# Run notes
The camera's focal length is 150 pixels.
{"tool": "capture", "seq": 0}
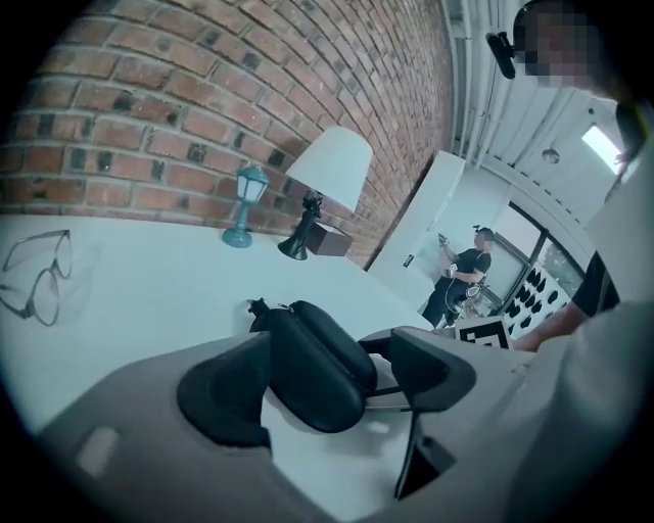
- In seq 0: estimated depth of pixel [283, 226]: 0.539 meters
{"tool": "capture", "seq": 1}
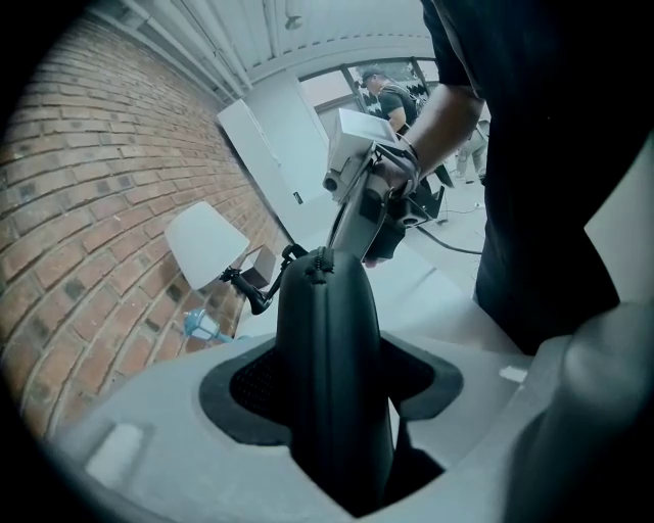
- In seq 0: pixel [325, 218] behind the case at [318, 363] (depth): 0.540 meters
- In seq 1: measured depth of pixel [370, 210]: 0.129 meters
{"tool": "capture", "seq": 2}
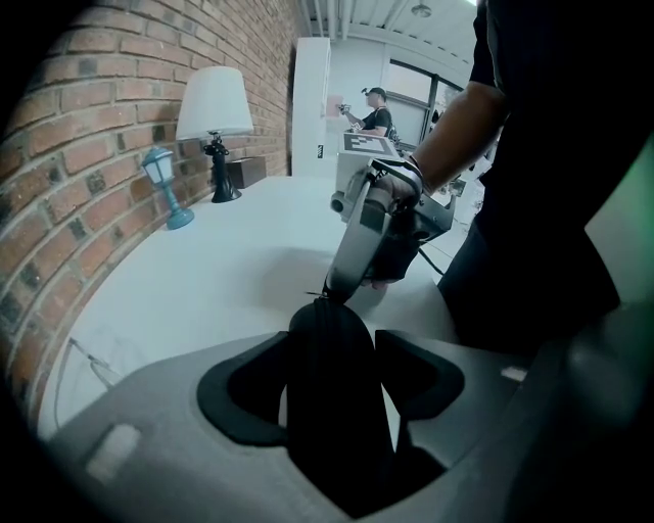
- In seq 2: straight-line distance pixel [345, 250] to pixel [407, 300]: 0.127 meters
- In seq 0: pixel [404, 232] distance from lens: 1.339 meters
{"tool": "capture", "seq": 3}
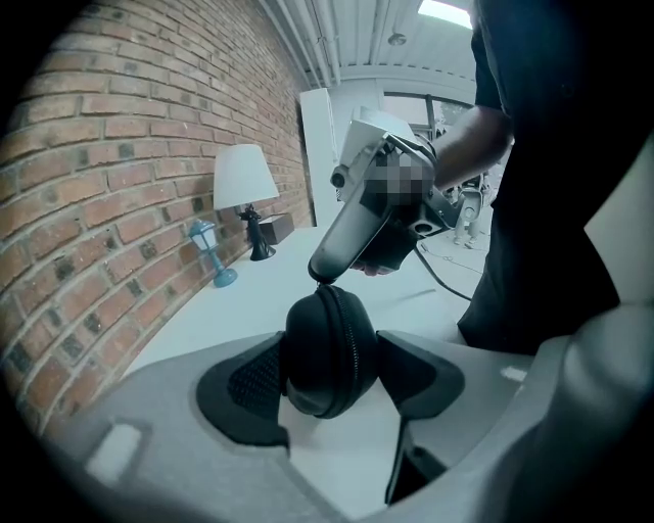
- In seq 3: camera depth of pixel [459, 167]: 0.146 meters
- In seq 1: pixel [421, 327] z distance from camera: 0.238 meters
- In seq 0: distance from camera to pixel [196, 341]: 0.129 meters
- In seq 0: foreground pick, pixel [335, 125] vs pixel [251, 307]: pixel [251, 307]
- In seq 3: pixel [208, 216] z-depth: 0.419 meters
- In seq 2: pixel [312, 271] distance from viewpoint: 0.218 meters
